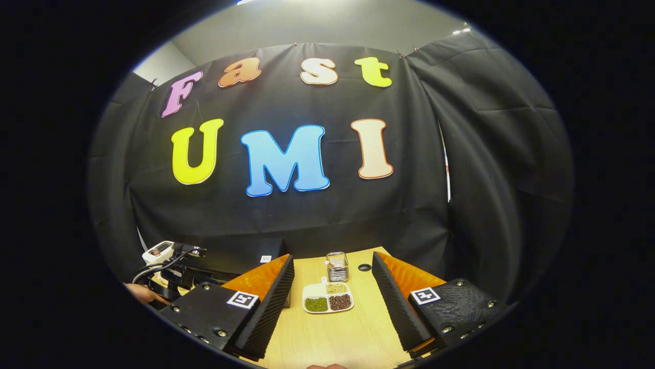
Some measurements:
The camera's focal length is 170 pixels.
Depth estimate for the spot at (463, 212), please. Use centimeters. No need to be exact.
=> 55 cm
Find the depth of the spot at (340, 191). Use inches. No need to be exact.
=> 26 in
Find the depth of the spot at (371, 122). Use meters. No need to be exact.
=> 0.64 m
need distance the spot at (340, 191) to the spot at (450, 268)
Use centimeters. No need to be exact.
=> 79 cm
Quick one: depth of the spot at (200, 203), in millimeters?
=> 560 mm
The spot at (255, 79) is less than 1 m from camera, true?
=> yes
